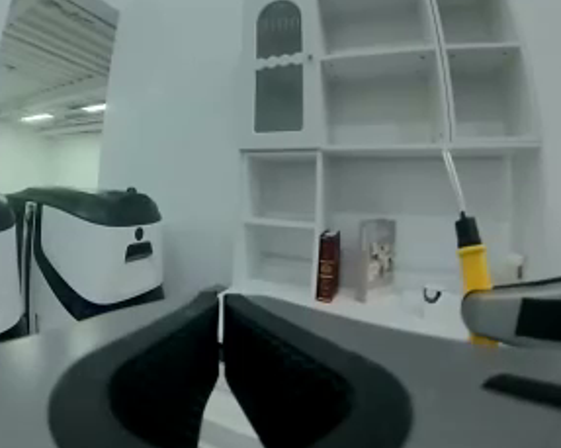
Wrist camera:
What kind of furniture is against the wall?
A white shelving unit with open compartments and a cabinet door stands against the wall.

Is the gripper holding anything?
No, the gripper doesn't appear to be holding anything.

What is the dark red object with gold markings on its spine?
A book

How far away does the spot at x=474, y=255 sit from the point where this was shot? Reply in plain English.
Approximately 184 millimeters.

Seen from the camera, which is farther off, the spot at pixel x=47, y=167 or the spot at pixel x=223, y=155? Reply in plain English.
The spot at pixel x=47, y=167 is further away.

